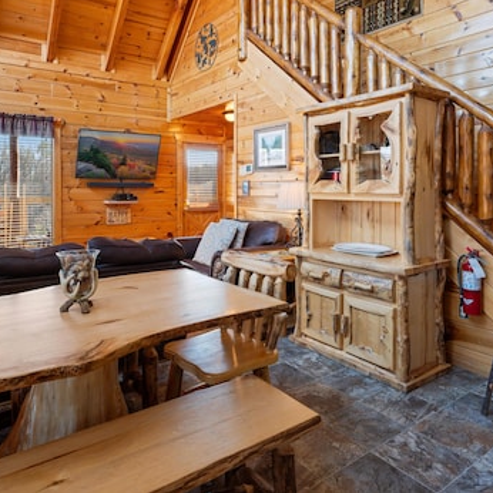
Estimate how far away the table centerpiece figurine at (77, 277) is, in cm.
164.6
